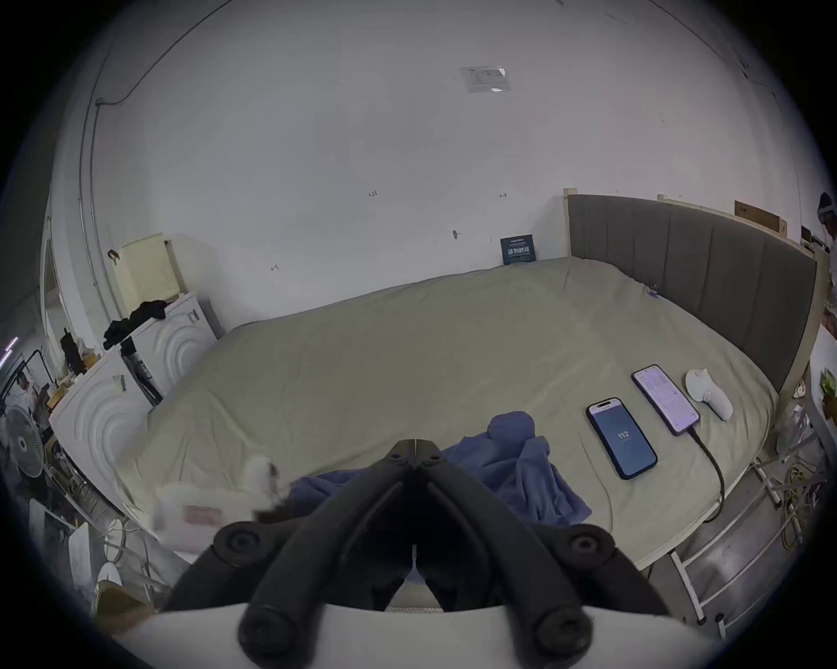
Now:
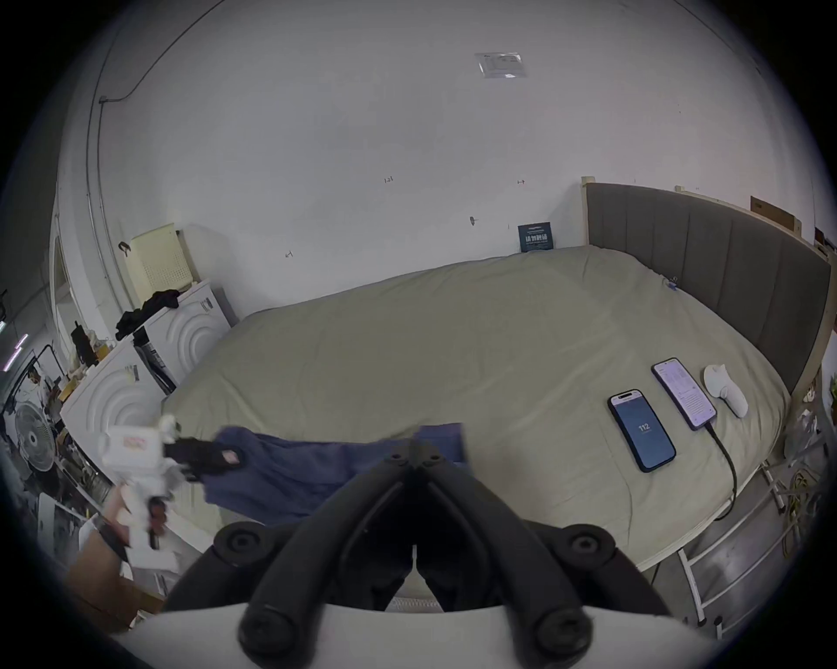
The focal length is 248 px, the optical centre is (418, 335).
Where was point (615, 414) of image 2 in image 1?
[594, 423]
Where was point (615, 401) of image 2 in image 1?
[593, 410]
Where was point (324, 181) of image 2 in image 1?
[310, 195]
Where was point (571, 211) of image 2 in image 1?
[553, 223]
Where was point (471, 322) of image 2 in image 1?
[452, 335]
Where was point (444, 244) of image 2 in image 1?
[427, 257]
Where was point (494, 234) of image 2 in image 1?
[476, 247]
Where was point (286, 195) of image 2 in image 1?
[272, 208]
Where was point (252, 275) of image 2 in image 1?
[238, 288]
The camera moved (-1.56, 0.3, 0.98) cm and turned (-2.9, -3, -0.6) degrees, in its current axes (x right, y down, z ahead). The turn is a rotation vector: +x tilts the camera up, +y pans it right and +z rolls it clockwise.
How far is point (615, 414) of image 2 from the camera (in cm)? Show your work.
Match in image 1: (594, 423)
Lens distortion: too large to triangulate
Depth ≈ 30.2 cm
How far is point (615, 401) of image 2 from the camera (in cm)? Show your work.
Match in image 1: (593, 410)
Lens distortion: too large to triangulate
Depth ≈ 31.8 cm
